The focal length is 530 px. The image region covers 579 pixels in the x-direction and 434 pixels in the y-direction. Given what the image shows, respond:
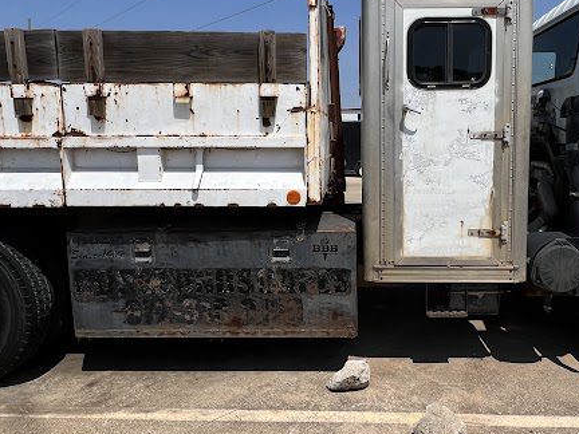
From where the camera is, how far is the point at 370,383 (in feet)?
11.8

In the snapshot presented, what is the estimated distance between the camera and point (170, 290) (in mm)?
3611

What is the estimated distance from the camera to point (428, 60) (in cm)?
327

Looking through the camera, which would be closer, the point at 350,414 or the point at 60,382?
the point at 350,414

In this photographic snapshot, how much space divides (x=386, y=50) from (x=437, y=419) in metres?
2.21

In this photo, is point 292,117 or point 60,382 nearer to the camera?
point 292,117

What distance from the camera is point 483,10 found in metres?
3.14

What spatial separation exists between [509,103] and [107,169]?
8.45ft

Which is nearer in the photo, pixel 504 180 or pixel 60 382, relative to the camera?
pixel 504 180

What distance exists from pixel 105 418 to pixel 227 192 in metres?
1.50

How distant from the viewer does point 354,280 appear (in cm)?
343

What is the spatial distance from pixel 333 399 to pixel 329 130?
5.85 ft

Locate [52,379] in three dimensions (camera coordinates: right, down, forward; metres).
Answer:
(-1.58, 1.08, 3.97)

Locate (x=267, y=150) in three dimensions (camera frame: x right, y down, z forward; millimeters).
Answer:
(-124, -420, 3311)

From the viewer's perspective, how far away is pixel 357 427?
10.2ft

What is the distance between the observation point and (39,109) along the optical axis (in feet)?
11.3

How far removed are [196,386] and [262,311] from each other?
2.25 feet

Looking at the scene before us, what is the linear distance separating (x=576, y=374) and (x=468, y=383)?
2.57ft

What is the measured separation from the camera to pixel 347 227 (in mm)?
3448

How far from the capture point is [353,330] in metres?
3.48

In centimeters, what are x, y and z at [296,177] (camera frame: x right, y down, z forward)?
(6, -26, 332)
